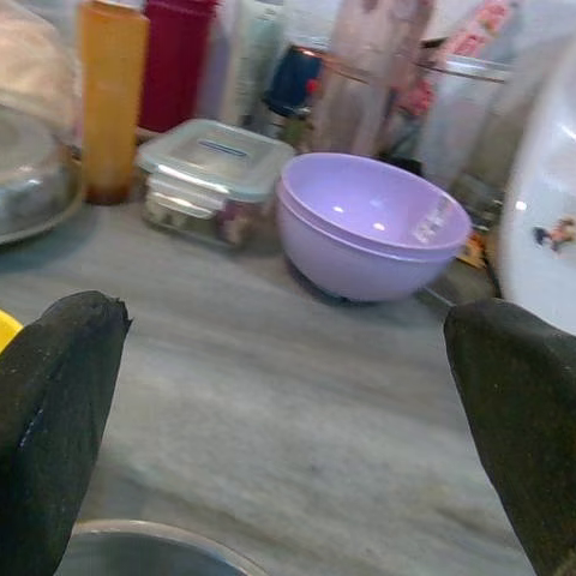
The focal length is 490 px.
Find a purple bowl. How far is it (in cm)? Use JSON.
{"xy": [371, 225], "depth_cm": 41.2}
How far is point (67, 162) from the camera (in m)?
0.37
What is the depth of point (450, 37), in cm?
50.8
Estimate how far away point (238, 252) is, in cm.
41.3
